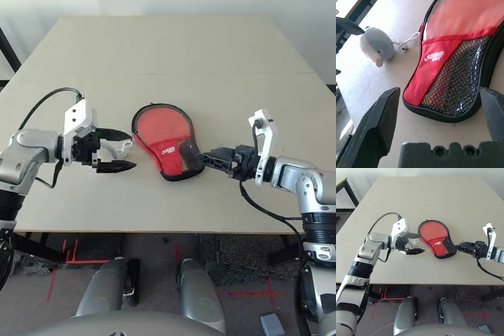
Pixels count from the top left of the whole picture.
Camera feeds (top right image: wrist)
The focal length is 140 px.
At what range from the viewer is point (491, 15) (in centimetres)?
17.8

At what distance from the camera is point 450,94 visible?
0.552 ft

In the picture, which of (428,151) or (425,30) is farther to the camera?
(425,30)

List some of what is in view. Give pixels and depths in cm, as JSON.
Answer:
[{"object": "small white plush toy", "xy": [376, 48], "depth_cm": 29.0}]

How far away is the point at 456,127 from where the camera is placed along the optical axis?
15.5 cm

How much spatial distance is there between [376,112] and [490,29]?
0.163 metres

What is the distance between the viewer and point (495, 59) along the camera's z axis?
157mm

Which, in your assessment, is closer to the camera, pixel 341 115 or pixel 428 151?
pixel 428 151

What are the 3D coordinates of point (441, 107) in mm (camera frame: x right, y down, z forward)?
(27, 28, 165)

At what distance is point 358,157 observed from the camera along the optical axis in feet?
0.210

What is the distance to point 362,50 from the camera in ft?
0.962

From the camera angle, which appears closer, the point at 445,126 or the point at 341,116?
the point at 445,126

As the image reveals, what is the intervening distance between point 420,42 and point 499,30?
0.135 metres

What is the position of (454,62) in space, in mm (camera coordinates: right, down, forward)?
(46, -29, 183)

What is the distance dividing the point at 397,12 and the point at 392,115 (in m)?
0.452

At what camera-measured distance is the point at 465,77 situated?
167mm

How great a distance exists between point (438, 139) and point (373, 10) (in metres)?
0.697

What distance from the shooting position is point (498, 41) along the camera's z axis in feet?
0.521
